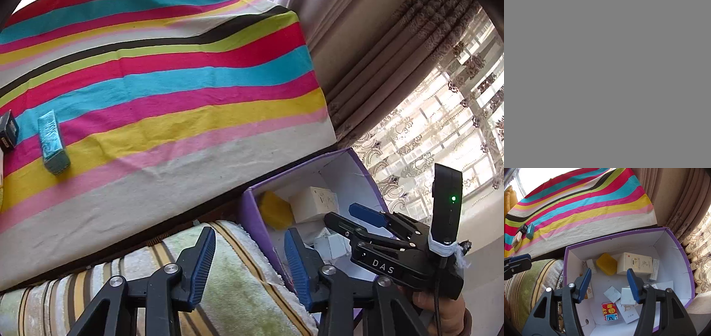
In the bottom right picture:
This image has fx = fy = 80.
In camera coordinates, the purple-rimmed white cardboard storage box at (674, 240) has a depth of 178 mm.
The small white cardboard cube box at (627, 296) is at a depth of 157 mm.
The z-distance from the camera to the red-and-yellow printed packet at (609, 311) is 186 mm.
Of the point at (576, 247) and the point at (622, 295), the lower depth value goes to the point at (622, 295).
